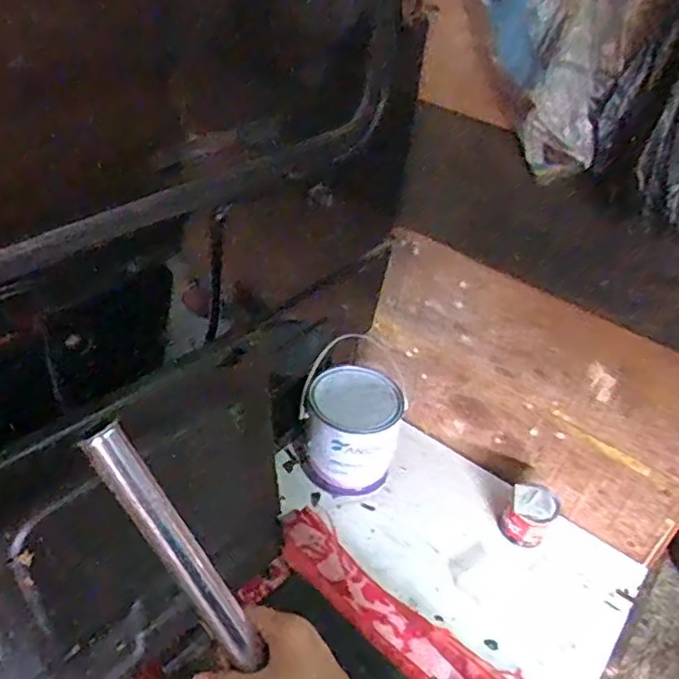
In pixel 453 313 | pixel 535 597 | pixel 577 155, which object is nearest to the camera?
pixel 577 155

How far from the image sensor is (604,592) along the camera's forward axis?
915mm

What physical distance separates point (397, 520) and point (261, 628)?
54.2 centimetres

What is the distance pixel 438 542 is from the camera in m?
0.946

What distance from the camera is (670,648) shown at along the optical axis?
4.981ft

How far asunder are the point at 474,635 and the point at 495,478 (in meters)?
0.272

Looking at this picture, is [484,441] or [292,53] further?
[484,441]

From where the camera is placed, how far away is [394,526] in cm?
96.2

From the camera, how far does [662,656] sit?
149.5 cm

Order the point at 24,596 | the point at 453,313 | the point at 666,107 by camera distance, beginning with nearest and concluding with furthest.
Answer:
the point at 24,596
the point at 666,107
the point at 453,313

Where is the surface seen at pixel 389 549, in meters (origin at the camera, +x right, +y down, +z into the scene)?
(0.072, 0.311, 0.933)

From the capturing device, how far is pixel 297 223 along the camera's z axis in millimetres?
1023

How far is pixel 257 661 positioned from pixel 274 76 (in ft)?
2.486

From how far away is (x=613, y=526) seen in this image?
3.153ft

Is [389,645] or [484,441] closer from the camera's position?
[389,645]

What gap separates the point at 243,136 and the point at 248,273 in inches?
9.49

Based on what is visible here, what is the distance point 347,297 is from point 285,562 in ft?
1.459

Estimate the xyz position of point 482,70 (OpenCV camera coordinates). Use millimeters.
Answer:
(167, -317, 772)

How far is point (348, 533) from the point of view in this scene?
94.4cm

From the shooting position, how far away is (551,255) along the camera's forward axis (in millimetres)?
955

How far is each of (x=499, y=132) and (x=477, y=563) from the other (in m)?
0.591

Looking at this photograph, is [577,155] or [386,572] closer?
[577,155]

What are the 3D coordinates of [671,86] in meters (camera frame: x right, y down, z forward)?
(0.304, -0.231, 0.607)
